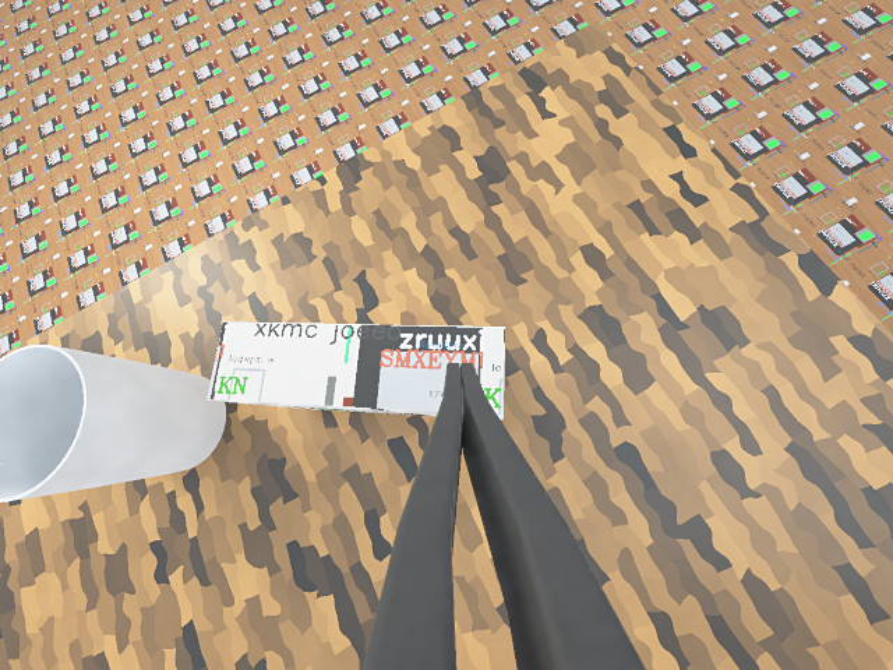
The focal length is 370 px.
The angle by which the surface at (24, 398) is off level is 89 deg.
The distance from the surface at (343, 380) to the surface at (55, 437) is 26.4cm.
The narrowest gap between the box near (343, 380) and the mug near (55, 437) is 7.8cm.
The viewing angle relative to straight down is 16 deg.
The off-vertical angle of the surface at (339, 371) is 90 deg.
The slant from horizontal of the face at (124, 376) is 89 deg.
